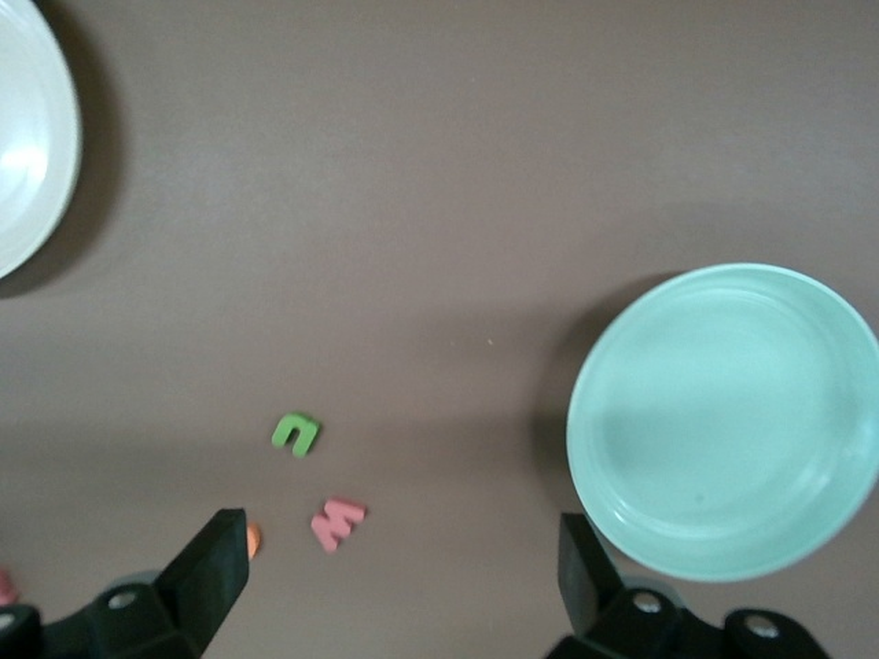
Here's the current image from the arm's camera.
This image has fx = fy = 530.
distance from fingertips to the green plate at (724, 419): 257 mm
